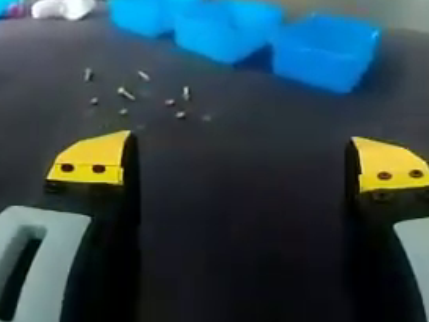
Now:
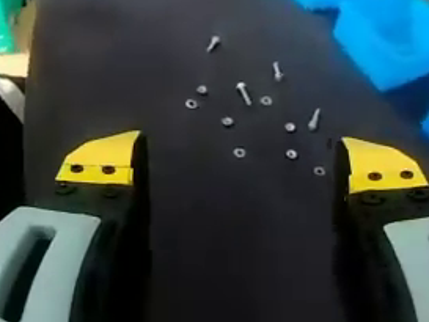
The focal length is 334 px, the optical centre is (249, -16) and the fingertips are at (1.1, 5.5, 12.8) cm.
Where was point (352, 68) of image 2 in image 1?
[203, 59]
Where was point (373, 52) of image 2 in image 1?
[214, 42]
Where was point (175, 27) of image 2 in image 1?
[54, 72]
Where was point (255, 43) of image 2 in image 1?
[120, 66]
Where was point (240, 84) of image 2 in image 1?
[120, 90]
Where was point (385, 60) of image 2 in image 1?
[226, 43]
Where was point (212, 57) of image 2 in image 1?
[92, 82]
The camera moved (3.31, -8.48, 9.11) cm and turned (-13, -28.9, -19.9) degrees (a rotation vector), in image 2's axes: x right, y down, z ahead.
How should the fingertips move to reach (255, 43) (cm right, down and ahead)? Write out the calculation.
In image 1: (120, 66)
Lens distortion: large, but it mostly cancels out here
Without the rotation = (120, 66) rotated by (13, 28.9, 19.9) degrees = (287, -31)
Parallax in y = -31 - 43 = -74 px
Pixels from centre = -31 - (-16) = -15 px
Depth = (focal length * move down - pixels from centre * move ahead) / parallax = (334 * (-8.48) - (-15) * 9.11) / (-74) = (-2832.32 - (-136.65)) / (-74) = -2695.67 / (-74) = 36.4 cm
Right of the camera = (x - centre x) * depth / focal length = (255 - 249) * 36.4 / 334 = 0.7 cm
Down from the camera = (y - centre y) * depth / focal length = (43 - (-16)) * 36.4 / 334 = 6.4 cm
From the fingertips = (right, down, depth) - fingertips = (0.7, 6.4, 36.4) - (1.1, 5.5, 12.8) = (-0.4, 0.9, 23.6) cm
Between the fingers? no
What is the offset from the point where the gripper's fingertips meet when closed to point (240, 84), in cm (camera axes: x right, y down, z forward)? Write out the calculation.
In image 1: (120, 90)
Lens distortion: large, but it mostly cancels out here
Without the rotation = (120, 90) rotated by (13, 28.9, 19.9) degrees = (281, -11)
Parallax in y = -11 - 84 = -95 px
Pixels from centre = -11 - (-16) = 5 px
Depth = (focal length * move down - pixels from centre * move ahead) / parallax = (334 * (-8.48) - 5 * 9.11) / (-95) = (-2832.32 - 45.55) / (-95) = -2877.87 / (-95) = 30.3 cm
Right of the camera ~ -0.9 cm
Down from the camera ~ 9.4 cm
From the fingertips = (right, down, depth) - fingertips = (-0.9, 9.4, 30.3) - (1.1, 5.5, 12.8) = (-2.0, 3.9, 17.5) cm
Between the fingers? no
